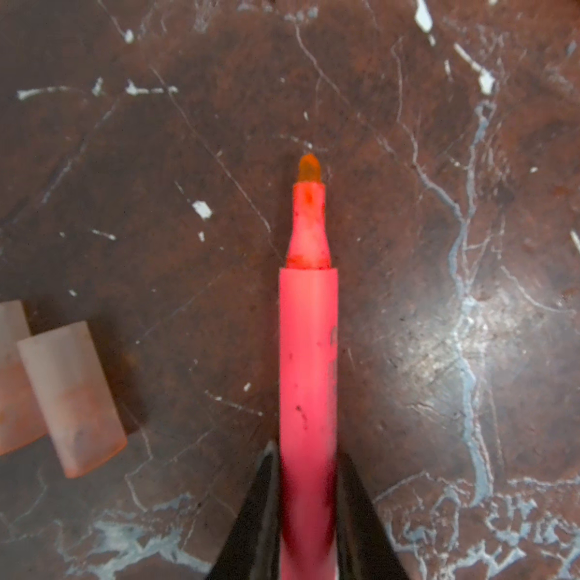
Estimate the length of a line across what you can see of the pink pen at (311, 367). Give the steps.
Actual size ~ 1.4 cm
Opposite edges: (280, 367), (336, 367)
Apparent size = 336 - 280 = 56 px
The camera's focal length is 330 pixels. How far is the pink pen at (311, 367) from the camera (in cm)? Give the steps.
Distance = focal length * actual size / apparent size = 330 * 1.4 / 56 = 8.2 cm
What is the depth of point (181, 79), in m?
0.086
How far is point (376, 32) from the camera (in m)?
0.084
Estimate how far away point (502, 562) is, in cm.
10.0
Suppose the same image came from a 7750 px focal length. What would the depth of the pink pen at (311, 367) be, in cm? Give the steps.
Distance = focal length * actual size / apparent size = 7750 * 1.4 / 56 = 193.8 cm
